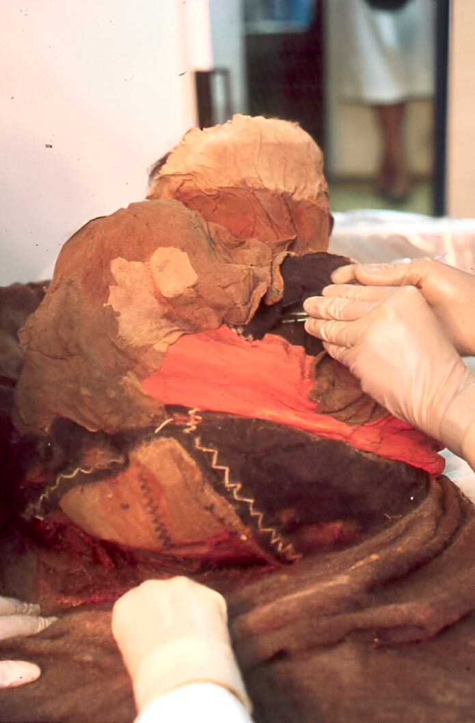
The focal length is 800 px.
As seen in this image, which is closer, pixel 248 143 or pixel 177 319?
pixel 177 319

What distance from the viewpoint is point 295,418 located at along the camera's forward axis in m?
0.97

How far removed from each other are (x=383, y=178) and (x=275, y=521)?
706 millimetres

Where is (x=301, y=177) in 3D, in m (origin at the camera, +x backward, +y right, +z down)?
(-1.19, 0.10, -0.27)

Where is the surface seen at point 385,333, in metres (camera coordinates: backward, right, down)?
(-0.90, 0.17, -0.03)

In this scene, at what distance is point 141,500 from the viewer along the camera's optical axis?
0.96 m

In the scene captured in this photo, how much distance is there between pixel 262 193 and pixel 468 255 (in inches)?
32.2

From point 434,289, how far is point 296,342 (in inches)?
7.0

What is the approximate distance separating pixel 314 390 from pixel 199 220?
9.8 inches

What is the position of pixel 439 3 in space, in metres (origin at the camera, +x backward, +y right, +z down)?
(-1.27, 0.32, -0.57)

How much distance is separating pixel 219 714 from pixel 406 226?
4.19 feet

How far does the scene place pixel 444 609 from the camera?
93 cm

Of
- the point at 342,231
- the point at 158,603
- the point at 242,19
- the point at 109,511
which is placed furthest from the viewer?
the point at 342,231

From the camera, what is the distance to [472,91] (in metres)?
1.39

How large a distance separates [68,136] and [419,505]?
2.34 ft

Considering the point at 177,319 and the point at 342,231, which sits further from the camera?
the point at 342,231

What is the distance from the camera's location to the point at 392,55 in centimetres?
134

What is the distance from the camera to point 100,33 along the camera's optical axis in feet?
3.73

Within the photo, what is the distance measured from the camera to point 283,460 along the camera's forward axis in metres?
0.96

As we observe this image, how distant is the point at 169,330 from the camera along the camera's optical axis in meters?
0.94

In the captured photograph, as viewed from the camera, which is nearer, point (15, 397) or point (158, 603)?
point (158, 603)

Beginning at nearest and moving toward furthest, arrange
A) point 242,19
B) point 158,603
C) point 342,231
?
point 158,603
point 242,19
point 342,231

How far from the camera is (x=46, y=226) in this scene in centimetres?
121
